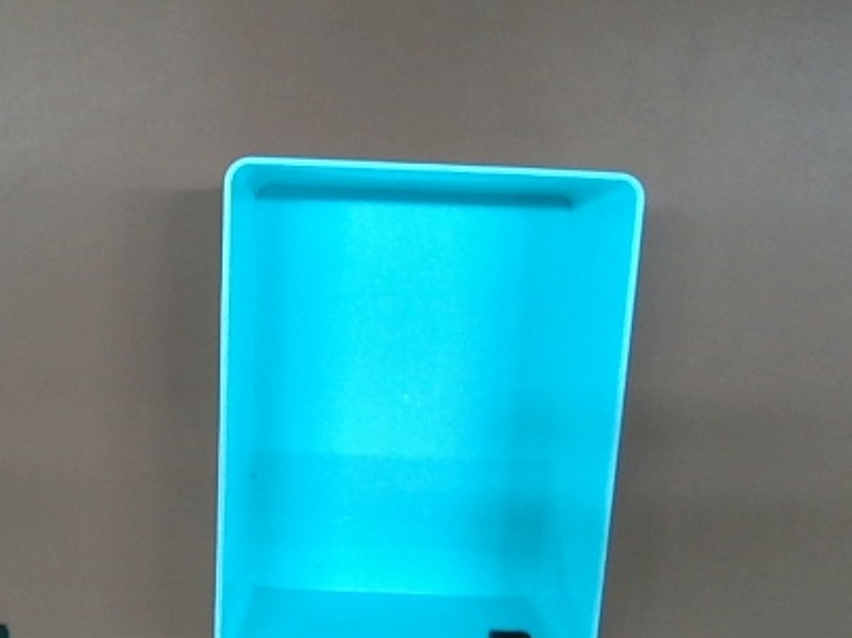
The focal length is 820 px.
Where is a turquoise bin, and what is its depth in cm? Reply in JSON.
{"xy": [427, 317], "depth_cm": 56.7}
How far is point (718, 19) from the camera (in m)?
0.532
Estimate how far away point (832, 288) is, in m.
0.560
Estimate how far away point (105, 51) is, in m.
0.543
